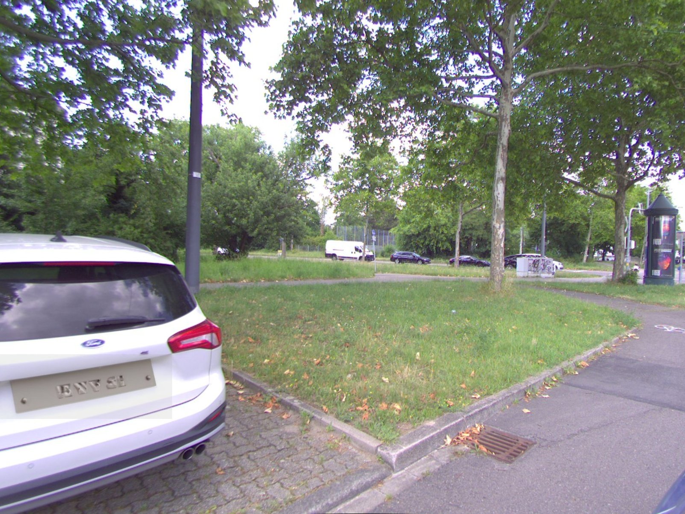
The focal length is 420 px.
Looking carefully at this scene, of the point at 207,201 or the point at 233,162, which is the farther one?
the point at 233,162

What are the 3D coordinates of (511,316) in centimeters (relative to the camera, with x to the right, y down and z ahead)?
(329, 111, 814)

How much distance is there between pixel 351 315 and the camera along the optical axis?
310 inches

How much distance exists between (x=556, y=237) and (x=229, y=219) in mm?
54653

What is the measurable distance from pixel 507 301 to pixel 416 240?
54.1m

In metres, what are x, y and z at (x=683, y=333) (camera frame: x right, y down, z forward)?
(6.46, 1.40, 7.74)

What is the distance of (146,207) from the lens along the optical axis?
18991mm

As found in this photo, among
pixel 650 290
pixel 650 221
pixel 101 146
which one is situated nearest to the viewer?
pixel 101 146

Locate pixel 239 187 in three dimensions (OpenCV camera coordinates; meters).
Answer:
(-5.74, -3.73, 24.18)

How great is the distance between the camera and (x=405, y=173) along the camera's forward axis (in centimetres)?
3674

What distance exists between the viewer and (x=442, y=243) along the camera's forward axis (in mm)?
62513

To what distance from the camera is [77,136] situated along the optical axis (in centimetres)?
1276

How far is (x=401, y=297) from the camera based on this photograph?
1062cm

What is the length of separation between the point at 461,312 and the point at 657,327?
4.05 m

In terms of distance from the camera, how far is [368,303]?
29.6 ft

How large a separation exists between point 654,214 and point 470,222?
3585 cm

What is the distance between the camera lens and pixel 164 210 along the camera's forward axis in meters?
20.3

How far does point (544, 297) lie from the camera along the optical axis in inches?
444

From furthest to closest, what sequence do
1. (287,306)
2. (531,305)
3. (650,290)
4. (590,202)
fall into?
(590,202), (650,290), (531,305), (287,306)

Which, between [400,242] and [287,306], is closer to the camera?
[287,306]

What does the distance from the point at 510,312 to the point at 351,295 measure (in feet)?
13.9

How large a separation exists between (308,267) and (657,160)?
59.8ft

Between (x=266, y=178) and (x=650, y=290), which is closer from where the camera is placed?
(x=650, y=290)
